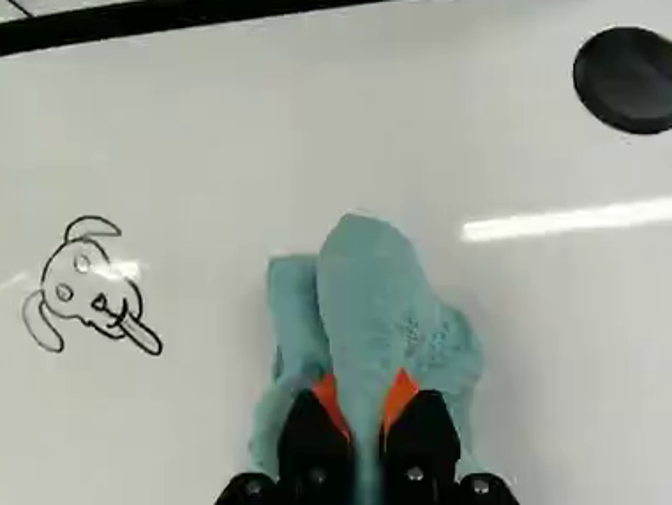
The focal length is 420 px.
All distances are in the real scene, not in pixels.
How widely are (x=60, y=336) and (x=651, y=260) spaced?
0.390m

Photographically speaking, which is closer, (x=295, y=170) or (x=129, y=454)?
(x=129, y=454)

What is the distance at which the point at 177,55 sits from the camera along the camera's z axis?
1.113 feet

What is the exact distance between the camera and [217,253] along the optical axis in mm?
288

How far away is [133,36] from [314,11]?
138 millimetres

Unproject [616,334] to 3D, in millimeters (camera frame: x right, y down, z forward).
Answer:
(179, 52, 252)

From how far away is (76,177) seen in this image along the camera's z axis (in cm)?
31.4

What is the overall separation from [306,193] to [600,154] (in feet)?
0.682

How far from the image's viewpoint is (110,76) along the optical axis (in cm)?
33.7

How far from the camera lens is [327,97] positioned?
12.65 inches

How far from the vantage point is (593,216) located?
279 millimetres

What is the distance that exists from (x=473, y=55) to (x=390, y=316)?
24.7 cm

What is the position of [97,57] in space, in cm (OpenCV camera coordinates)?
(-17.6, -14.2, 34.3)

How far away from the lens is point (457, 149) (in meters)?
0.302

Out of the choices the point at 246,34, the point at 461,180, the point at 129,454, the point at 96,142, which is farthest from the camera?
the point at 246,34

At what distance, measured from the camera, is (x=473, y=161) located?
29.9 centimetres

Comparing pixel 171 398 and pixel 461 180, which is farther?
pixel 461 180

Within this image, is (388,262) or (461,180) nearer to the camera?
(388,262)

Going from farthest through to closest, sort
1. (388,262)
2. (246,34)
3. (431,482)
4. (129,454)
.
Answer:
(246,34), (129,454), (388,262), (431,482)

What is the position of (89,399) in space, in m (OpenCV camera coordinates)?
(-0.154, 0.093, 0.263)

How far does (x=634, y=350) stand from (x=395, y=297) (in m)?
0.186

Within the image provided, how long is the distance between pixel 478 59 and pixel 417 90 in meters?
0.054

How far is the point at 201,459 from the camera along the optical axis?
246 millimetres
